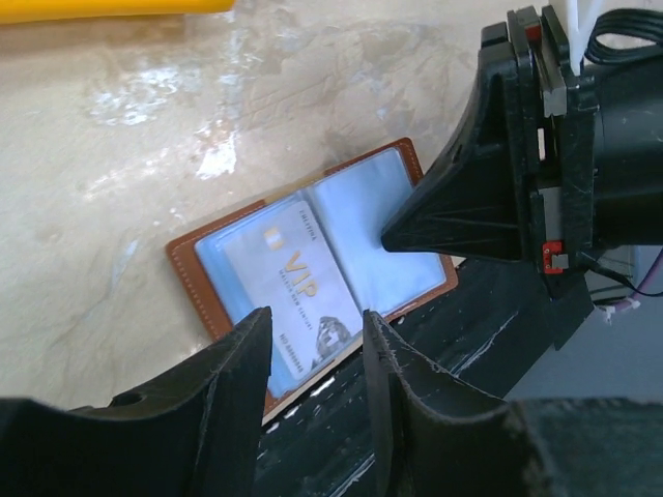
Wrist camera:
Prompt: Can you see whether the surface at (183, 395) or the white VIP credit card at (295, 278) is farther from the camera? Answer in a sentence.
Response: Comparing how far the surface at (183, 395) and the white VIP credit card at (295, 278) are from the camera, the farther is the white VIP credit card at (295, 278).

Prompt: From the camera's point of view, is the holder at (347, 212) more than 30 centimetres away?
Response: no

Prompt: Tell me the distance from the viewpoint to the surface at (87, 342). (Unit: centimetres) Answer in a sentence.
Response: The depth of the surface at (87, 342) is 18.5 centimetres.

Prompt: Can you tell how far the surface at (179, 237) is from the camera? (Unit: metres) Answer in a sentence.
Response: Relative to the camera, the surface at (179, 237) sits at a depth of 0.202 metres.

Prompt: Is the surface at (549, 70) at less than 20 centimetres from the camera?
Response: yes

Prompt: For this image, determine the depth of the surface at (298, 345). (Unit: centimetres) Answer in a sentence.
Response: The depth of the surface at (298, 345) is 22.5 centimetres.

